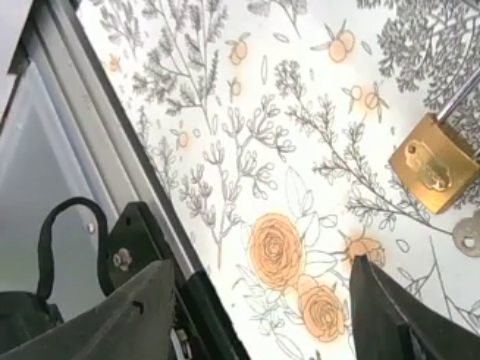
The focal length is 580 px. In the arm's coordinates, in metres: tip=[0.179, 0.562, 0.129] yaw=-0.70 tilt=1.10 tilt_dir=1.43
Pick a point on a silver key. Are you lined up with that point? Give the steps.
Silver key: at (470, 234)
Where the gripper would land if lowered vertically: (461, 246)
Offset right in the picture ≈ 0.004 m
Offset up in the picture ≈ 0.005 m
Picture right, in the arm's axes = (cos(yaw), sin(yaw)) = (cos(-0.70), sin(-0.70)) = (0.765, -0.644)
Picture up, in the arm's axes = (-sin(yaw), cos(yaw)) = (0.644, 0.765)
Move = offset right · picture right + offset up · picture up = 0.004 · (0.765, -0.644) + 0.005 · (0.644, 0.765) = (0.006, 0.001) m
Target = tip + move = (0.179, 0.562) + (0.006, 0.001) = (0.185, 0.563) m
Length of the move = √(0.006² + 0.001²) = 0.006 m
Lined up (within 0.02 m)? 0.006 < 0.02, so yes
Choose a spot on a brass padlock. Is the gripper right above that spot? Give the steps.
Brass padlock: at (435, 163)
Where the gripper would land if lowered vertically: (461, 246)
Offset right in the picture ≈ -0.004 m
Offset up in the picture ≈ 0.032 m
Picture right, in the arm's axes = (cos(yaw), sin(yaw)) = (cos(-0.70), sin(-0.70)) = (0.765, -0.644)
Picture up, in the arm's axes = (-sin(yaw), cos(yaw)) = (0.644, 0.765)
Move = offset right · picture right + offset up · picture up = -0.004 · (0.765, -0.644) + 0.032 · (0.644, 0.765) = (0.018, 0.027) m
Target = tip + move = (0.179, 0.562) + (0.018, 0.027) = (0.197, 0.589) m
Length of the move = √(0.018² + 0.027²) = 0.032 m
Lined up (within 0.02 m)? 0.032 ≥ 0.02, so no
